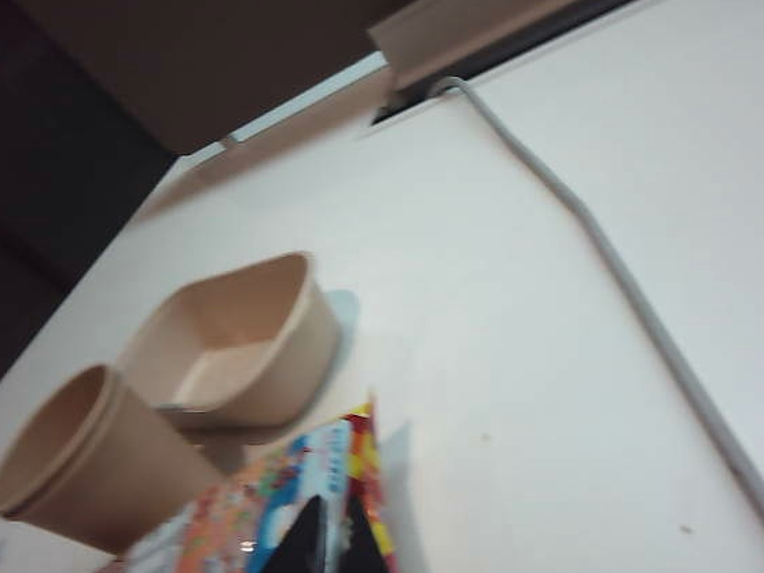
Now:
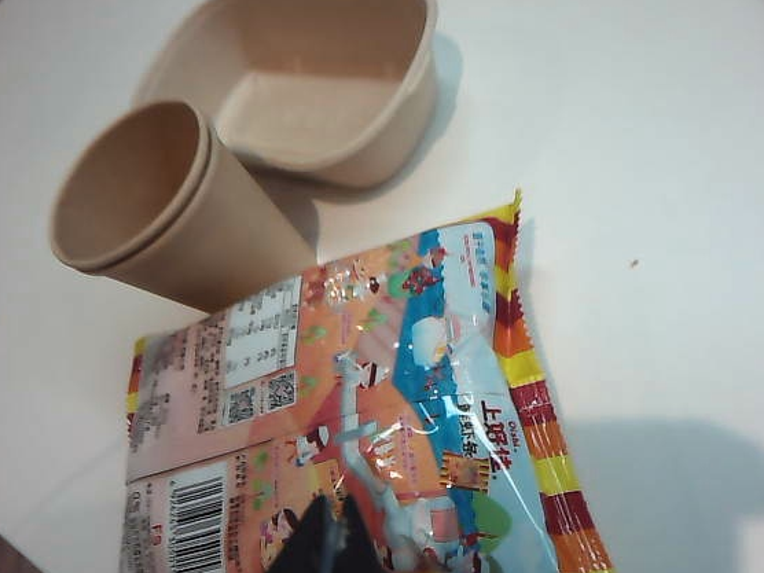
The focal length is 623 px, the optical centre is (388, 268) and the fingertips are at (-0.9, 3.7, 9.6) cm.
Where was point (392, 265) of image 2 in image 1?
[265, 471]
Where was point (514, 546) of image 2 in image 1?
out of view
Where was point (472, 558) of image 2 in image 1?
out of view
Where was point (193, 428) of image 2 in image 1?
out of view
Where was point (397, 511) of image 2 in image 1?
out of view
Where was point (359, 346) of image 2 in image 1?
[224, 546]
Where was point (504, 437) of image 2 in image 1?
out of view
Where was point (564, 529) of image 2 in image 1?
out of view
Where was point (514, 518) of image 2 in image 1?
out of view
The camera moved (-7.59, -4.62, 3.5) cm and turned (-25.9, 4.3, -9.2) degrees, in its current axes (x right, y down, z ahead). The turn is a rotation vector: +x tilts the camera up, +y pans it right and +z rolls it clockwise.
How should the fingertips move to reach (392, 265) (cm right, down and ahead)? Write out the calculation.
Match in image 1: (265, 471)
Lens distortion: small
With the camera's turn undone = (265, 471) rotated by (25.9, -4.3, 9.2) degrees = (212, 158)
Shift in x = 212 - 392 = -180 px
Pixels from centre = 212 - 388 = -176 px
Depth = (focal length * move right - pixels from centre * move ahead) / shift = (623 * (-7.59) - (-176) * 3.5) / (-180) = (-4728.57 - (-616)) / (-180) = -4112.57 / (-180) = 22.8 cm
Right of the camera = (x - centre x) * depth / focal length = (392 - 388) * 22.8 / 623 = 0.1 cm
Down from the camera = (y - centre y) * depth / focal length = (265 - 268) * 22.8 / 623 = -0.1 cm
From the fingertips = (right, down, depth) - fingertips = (0.1, -0.1, 22.8) - (-0.9, 3.7, 9.6) = (1.0, -3.8, 13.2) cm
If I closed now, would that point be between the fingertips? no
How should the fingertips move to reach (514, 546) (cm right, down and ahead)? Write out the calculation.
Match in image 1: out of view, so can't triangulate
Depth: about 17.2 cm
Right of the camera = (x - centre x) * depth / focal length = (514 - 388) * 17.2 / 623 = 3.5 cm
Down from the camera = (y - centre y) * depth / focal length = (546 - 268) * 17.2 / 623 = 7.7 cm
From the fingertips = (right, down, depth) - fingertips = (3.5, 7.7, 17.2) - (-0.9, 3.7, 9.6) = (4.4, 4.0, 7.6) cm
If I closed now, would that point be between the fingertips? no
